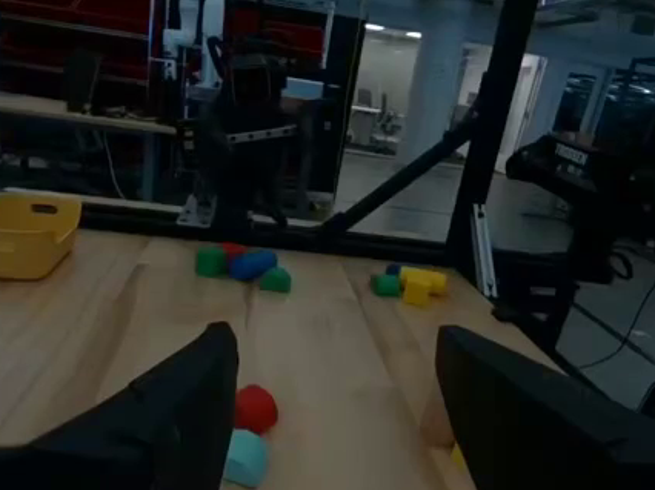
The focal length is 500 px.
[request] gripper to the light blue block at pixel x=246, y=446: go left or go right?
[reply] Left.
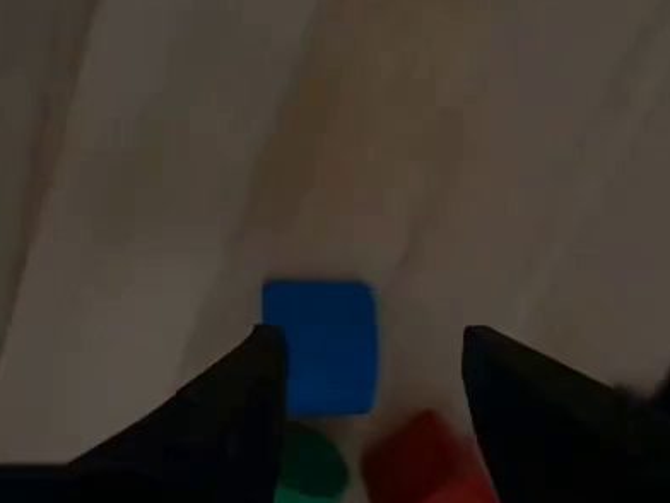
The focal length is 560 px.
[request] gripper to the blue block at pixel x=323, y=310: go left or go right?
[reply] Left.
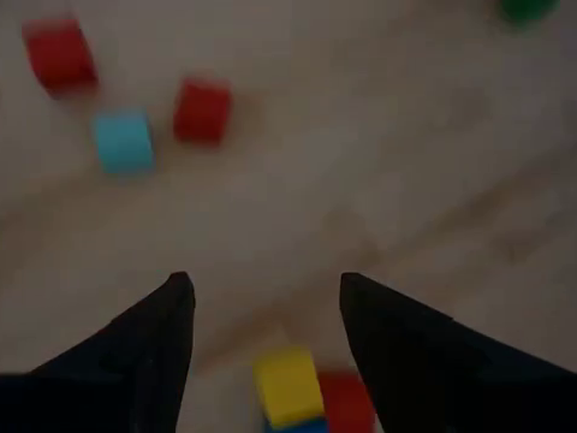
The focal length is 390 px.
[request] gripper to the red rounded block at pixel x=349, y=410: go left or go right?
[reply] Right.
